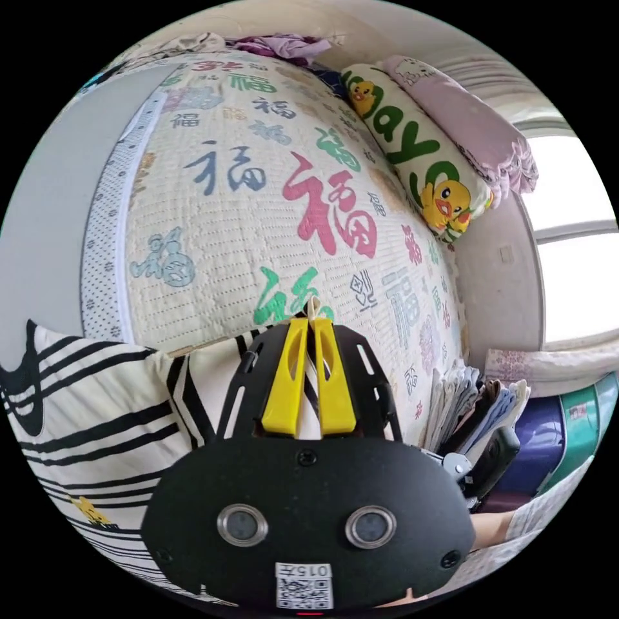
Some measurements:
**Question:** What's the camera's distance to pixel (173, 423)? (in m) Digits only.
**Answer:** 0.11

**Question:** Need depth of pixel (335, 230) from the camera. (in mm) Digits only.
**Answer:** 250

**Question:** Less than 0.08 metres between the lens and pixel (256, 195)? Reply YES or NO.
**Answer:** NO

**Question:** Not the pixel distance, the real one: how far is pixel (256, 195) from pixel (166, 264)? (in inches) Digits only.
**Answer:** 5

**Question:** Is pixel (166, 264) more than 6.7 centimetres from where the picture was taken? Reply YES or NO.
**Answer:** YES

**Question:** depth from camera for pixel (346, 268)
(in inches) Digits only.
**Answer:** 10

